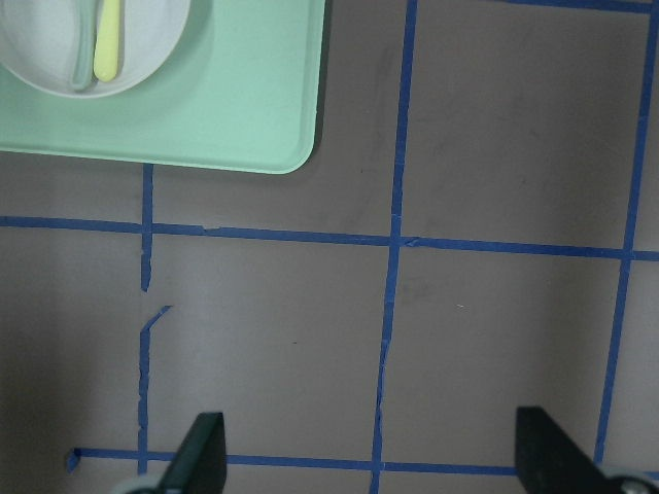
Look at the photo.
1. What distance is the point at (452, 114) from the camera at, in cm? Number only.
46.2
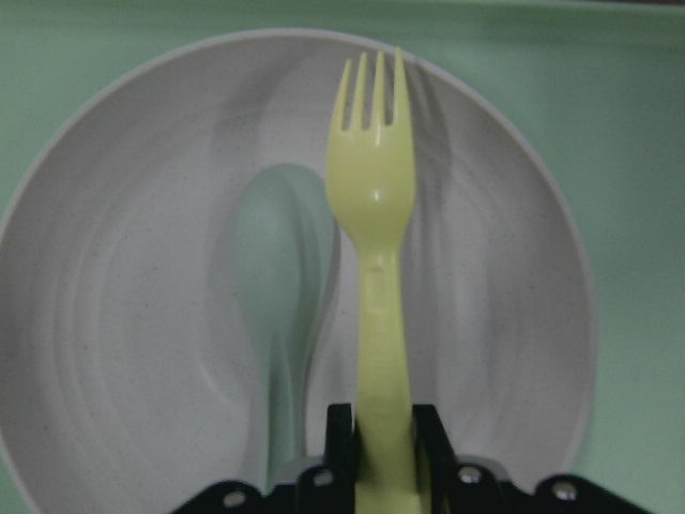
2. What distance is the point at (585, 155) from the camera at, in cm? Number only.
18.6
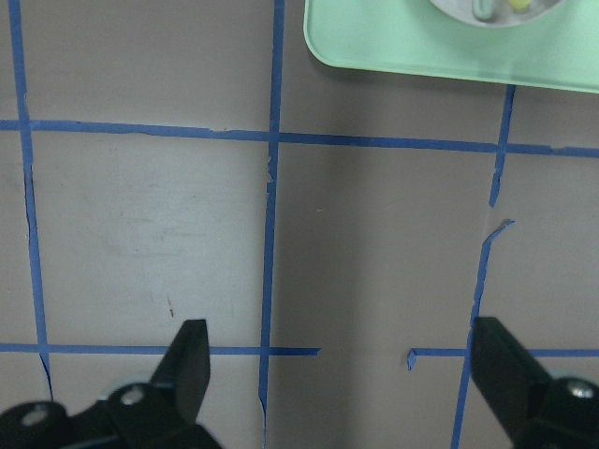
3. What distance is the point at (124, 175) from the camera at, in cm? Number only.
43.3
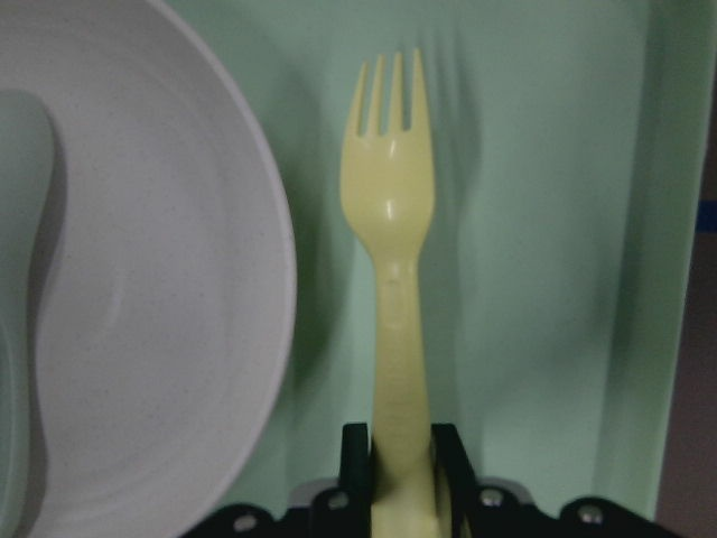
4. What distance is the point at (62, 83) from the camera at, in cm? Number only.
16.9
